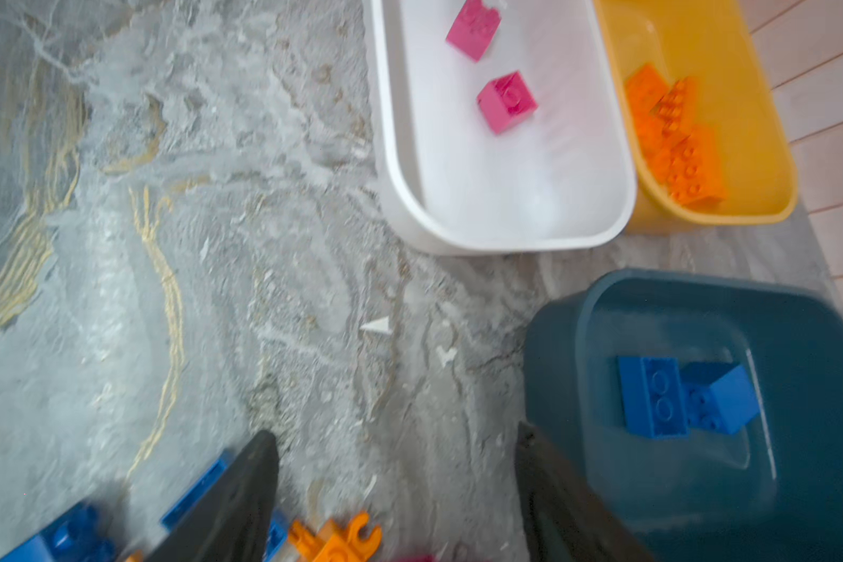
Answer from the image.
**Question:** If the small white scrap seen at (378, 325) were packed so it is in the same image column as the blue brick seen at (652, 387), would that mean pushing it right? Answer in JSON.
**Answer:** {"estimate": "yes"}

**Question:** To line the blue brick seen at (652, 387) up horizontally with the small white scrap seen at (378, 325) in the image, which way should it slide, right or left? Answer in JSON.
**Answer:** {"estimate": "left"}

